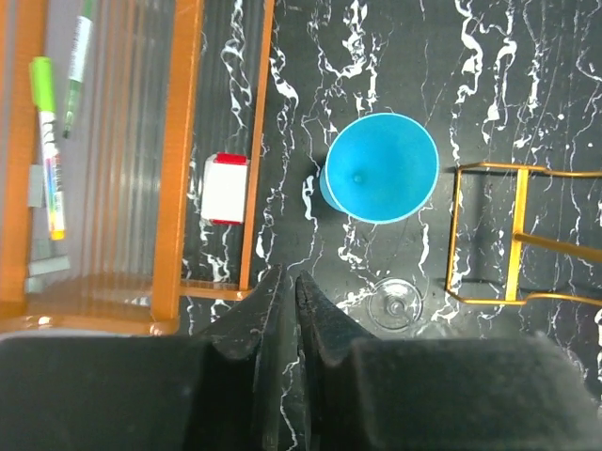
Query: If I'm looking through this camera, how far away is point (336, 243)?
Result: about 44.4 cm
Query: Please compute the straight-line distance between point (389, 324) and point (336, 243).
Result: about 11.9 cm
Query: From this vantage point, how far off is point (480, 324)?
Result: about 44.8 cm
